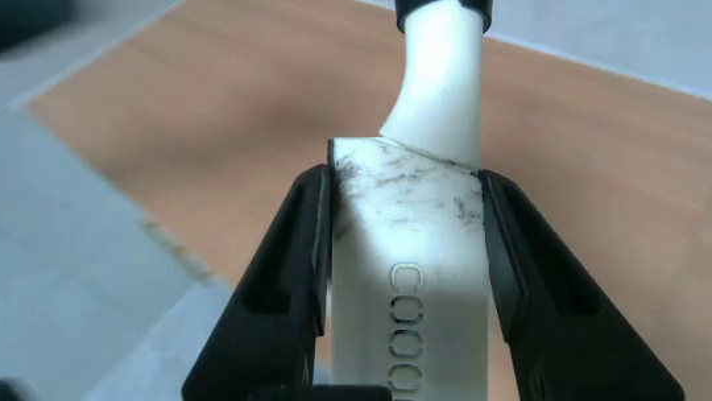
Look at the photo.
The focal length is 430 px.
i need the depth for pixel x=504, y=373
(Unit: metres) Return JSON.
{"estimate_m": 0.420}
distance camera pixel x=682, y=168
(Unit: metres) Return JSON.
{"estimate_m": 0.540}
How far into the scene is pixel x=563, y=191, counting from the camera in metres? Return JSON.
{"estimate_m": 0.553}
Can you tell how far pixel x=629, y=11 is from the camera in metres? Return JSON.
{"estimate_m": 0.579}
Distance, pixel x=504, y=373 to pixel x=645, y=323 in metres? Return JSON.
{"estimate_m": 0.163}
